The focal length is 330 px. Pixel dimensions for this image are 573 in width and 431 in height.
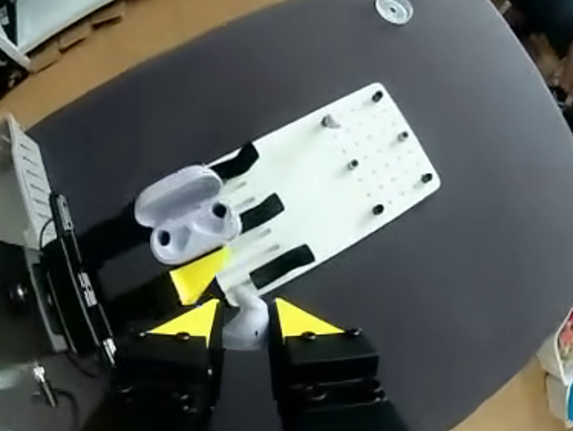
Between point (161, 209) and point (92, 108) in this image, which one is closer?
point (161, 209)

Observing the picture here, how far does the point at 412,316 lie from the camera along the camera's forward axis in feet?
1.22

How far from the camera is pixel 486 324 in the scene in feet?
1.25

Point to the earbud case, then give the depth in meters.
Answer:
[181, 221], 0.163 meters

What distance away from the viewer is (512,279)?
38.9 centimetres

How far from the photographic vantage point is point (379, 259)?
1.224 feet

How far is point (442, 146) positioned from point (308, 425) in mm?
416

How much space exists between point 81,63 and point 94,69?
0.299 ft

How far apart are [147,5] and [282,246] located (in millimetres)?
1439

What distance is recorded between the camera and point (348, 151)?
0.38 m

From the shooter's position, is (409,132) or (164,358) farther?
(409,132)

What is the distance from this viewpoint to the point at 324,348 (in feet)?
0.27

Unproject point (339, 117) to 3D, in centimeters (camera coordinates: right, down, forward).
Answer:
(6.6, -11.9, 38.3)

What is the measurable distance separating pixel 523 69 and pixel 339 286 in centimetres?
51.5

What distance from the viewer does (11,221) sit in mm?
341

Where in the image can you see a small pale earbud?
(244, 327)

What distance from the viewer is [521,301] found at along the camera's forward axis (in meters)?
0.39

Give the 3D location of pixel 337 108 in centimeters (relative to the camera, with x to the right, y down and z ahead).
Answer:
(6.5, -13.2, 38.4)

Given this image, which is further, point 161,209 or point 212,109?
point 212,109
